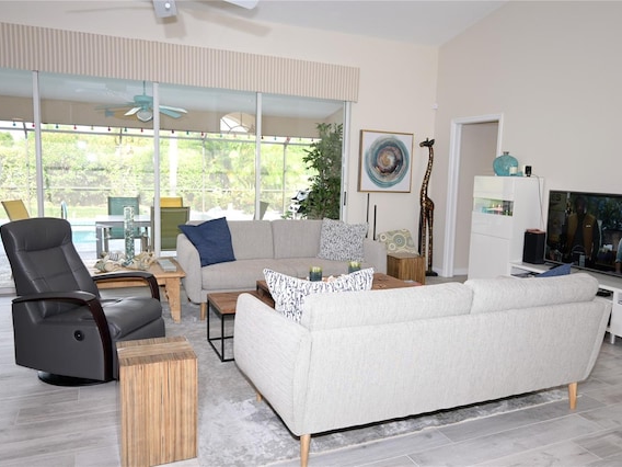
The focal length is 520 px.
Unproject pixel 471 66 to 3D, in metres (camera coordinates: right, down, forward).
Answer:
(2.05, -2.14, 6.54)

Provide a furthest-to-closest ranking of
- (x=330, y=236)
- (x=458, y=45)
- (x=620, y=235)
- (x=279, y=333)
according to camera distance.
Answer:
(x=458, y=45) → (x=330, y=236) → (x=620, y=235) → (x=279, y=333)

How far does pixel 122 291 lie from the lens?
5787mm

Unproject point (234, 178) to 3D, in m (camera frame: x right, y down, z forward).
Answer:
(-0.95, -0.69, 6.45)

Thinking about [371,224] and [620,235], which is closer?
[620,235]

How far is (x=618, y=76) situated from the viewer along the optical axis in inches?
185

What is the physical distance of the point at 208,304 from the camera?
13.7 feet

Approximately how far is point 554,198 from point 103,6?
5135 mm

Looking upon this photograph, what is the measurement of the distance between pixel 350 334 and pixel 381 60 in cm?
538

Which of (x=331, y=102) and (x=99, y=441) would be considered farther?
(x=331, y=102)

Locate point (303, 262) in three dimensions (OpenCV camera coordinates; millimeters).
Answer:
(-73, 301, 5348)

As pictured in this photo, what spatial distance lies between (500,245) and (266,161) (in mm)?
3013

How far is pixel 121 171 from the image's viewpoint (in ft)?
19.4

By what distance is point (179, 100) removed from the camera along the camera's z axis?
240 inches

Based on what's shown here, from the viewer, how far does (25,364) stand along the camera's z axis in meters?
3.24

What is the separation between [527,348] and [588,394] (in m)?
0.94

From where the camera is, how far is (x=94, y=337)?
3082mm

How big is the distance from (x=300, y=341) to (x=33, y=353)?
193cm

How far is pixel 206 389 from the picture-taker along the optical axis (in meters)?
3.24

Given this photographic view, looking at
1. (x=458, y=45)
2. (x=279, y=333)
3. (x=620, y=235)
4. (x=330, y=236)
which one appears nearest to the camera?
(x=279, y=333)

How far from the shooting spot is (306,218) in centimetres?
690

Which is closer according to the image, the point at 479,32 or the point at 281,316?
the point at 281,316

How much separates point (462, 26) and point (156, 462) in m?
6.17
